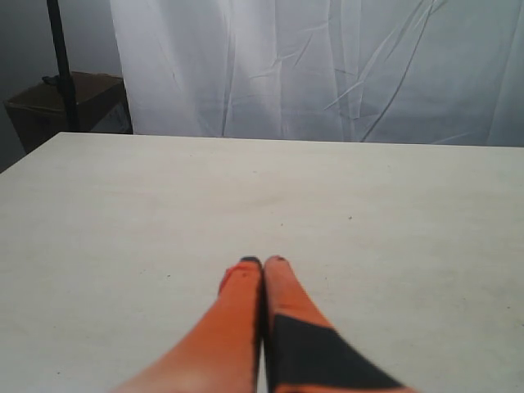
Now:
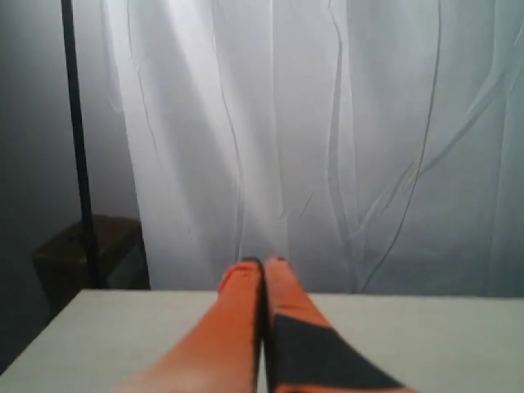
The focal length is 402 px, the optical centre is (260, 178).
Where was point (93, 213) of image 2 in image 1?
[71, 69]
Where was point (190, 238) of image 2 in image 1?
[175, 86]
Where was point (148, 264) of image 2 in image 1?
[131, 113]
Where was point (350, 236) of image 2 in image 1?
[349, 87]
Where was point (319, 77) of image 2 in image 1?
out of view
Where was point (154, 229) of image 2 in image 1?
[135, 74]
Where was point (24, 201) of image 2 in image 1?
out of view
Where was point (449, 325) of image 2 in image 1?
[446, 161]
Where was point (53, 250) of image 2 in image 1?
[28, 99]
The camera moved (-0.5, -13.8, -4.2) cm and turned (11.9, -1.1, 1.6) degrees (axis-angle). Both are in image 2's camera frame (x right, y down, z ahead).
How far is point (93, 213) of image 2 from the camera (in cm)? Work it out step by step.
Match in image 1: (71, 69)
Lens distortion: small
Without the rotation = (71, 69) rotated by (-11.9, 1.1, -1.6) degrees = (84, 161)
Disparity in y = 161 - 213 = -52 px
Pixels from centre = 161 - 178 = -17 px
Depth = (focal length × move down - pixels from centre × move ahead) / disparity = (402 × (-13.8) - (-17) × (-4.2)) / (-52) = (-5547.6 - 71.4) / (-52) = -5619 / (-52) = 108.1 cm
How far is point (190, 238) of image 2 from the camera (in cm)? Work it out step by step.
Match in image 1: (175, 86)
Lens distortion: small
Without the rotation = (175, 86) rotated by (-11.9, 1.1, -1.6) degrees = (184, 173)
Disparity in y = 173 - 238 = -65 px
Pixels from centre = 173 - 178 = -5 px
Depth = (focal length × move down - pixels from centre × move ahead) / disparity = (402 × (-13.8) - (-5) × (-4.2)) / (-65) = (-5547.6 - 21) / (-65) = -5568.6 / (-65) = 85.7 cm
